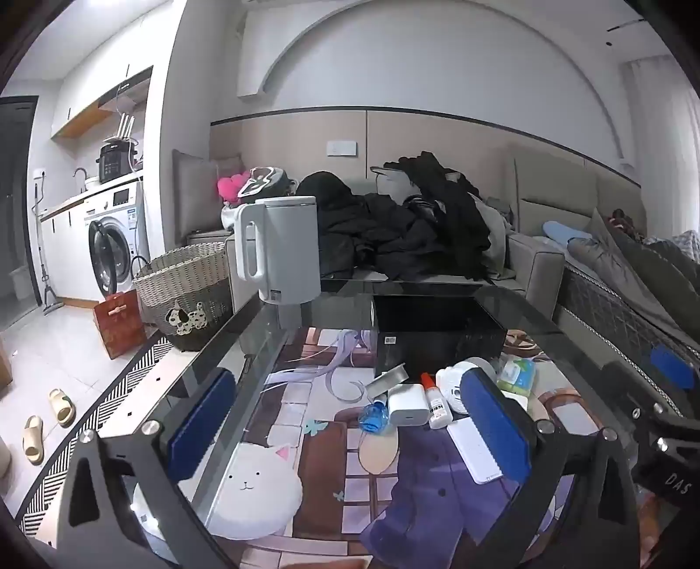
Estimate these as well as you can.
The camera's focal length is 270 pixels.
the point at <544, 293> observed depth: 88.3 cm
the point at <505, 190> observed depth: 134.8 cm
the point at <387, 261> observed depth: 99.4 cm
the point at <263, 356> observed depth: 37.2 cm
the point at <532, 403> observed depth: 25.9 cm
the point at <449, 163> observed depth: 139.2 cm
